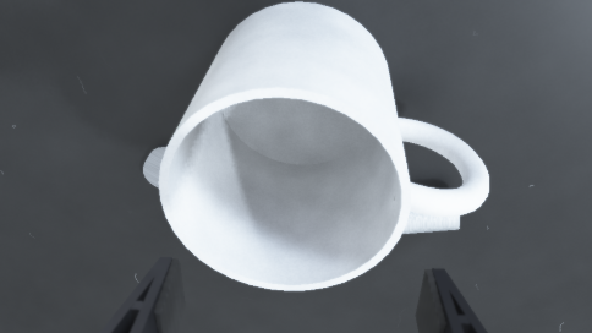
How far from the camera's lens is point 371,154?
0.23 m

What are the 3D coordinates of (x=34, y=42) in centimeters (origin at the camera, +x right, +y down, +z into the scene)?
(-12.0, -5.7, 23.7)

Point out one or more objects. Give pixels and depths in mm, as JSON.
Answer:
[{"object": "mug", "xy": [300, 157], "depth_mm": 256}]

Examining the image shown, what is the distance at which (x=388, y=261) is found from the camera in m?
0.30

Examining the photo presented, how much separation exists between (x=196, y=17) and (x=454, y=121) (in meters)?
0.13

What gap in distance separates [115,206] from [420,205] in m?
0.18

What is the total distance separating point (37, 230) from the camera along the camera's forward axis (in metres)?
0.30

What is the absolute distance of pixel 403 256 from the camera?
0.29m

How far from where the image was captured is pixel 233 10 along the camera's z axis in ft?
0.73

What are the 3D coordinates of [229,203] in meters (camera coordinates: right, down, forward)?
(-0.028, 0.016, 0.214)

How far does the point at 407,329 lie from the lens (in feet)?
1.08

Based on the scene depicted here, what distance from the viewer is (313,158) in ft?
0.84

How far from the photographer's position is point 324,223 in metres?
0.22
